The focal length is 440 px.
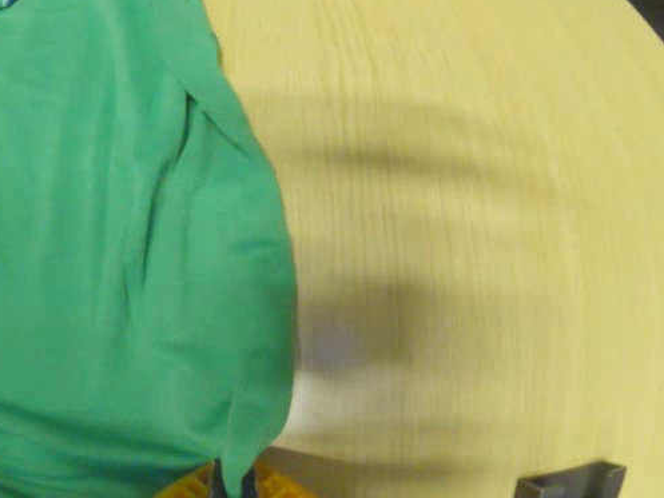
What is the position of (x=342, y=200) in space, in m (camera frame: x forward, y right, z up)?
(0.169, 0.005, 0.021)

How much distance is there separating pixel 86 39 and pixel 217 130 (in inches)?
4.45

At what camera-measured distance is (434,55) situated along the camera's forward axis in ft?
0.649

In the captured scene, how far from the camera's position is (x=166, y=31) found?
18.4cm

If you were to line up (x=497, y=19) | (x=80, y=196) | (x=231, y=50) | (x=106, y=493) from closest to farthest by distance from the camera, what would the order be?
(x=106, y=493), (x=80, y=196), (x=231, y=50), (x=497, y=19)

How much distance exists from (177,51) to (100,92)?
1.71 inches

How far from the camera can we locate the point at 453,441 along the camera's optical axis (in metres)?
0.148

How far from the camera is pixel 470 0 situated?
8.66 inches

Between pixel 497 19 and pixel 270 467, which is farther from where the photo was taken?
pixel 497 19

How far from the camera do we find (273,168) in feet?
0.560

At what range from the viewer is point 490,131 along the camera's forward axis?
0.611 feet

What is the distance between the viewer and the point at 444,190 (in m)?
0.174

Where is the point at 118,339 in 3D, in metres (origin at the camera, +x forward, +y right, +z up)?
(0.143, -0.079, -0.038)

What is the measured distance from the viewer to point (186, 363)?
0.462 feet

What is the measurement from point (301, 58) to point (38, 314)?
0.584 ft

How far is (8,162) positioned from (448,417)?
232 mm

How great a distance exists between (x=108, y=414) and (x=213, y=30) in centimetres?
21.3

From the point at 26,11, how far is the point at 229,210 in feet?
0.765

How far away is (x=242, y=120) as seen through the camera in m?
0.171

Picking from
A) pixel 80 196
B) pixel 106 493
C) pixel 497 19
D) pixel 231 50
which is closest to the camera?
pixel 106 493

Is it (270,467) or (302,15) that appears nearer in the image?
(270,467)

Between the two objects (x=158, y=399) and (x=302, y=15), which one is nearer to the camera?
(x=158, y=399)

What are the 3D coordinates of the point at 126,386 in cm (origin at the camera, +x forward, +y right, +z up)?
(13.7, -7.4, -5.8)
